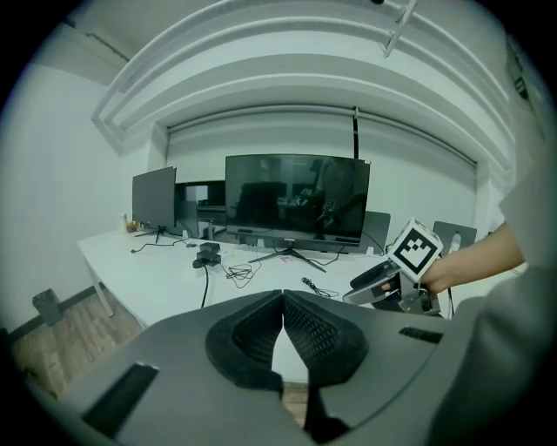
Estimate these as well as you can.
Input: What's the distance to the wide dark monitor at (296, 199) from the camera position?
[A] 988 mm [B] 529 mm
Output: [B]
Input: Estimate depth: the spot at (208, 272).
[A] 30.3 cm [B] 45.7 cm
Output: [B]
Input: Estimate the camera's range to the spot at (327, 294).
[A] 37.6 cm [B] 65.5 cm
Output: [A]
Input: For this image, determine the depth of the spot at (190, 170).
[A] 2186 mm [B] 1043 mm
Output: [B]
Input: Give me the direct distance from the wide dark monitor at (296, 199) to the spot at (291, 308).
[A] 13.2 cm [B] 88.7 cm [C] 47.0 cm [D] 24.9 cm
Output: [C]
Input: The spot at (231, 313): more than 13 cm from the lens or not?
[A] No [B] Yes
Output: [A]
